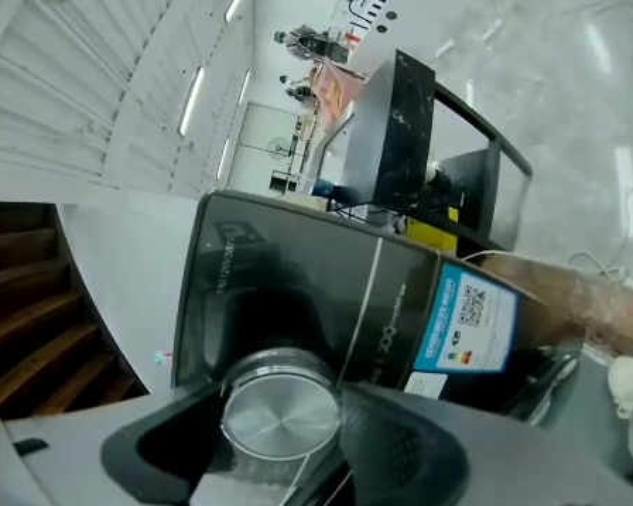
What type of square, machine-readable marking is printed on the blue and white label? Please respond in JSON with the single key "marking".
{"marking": "QR code"}
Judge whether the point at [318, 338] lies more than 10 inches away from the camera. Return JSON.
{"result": false}
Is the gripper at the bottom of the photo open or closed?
The gripper is open, with its two dark fingers spread apart.
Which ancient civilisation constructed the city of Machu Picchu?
The Inca civilisation.
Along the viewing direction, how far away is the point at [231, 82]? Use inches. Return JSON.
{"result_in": 169.2}
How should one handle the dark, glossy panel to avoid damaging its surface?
Gently, avoiding scratches and hard knocks.
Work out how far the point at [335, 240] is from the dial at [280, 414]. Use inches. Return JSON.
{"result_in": 3.5}
